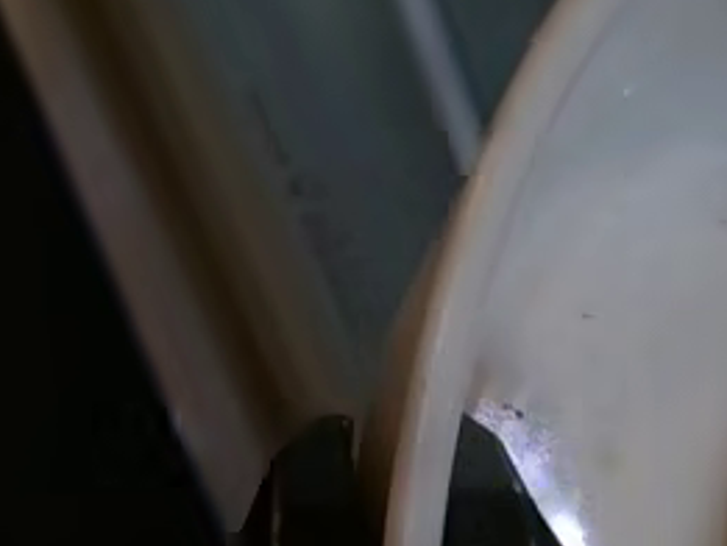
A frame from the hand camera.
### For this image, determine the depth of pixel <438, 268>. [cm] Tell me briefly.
Measured from the camera, pixel <438, 268> is 8cm away.

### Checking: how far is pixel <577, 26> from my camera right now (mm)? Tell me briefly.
The camera is separated from pixel <577, 26> by 81mm.

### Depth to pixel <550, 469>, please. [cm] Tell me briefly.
Pixel <550, 469> appears at a camera distance of 13cm.

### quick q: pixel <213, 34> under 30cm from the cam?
Nope.

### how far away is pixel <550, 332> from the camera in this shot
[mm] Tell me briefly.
The camera is separated from pixel <550, 332> by 123mm.

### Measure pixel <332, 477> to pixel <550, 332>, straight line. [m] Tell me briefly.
Going straight from pixel <332, 477> to pixel <550, 332> covers 0.05m.

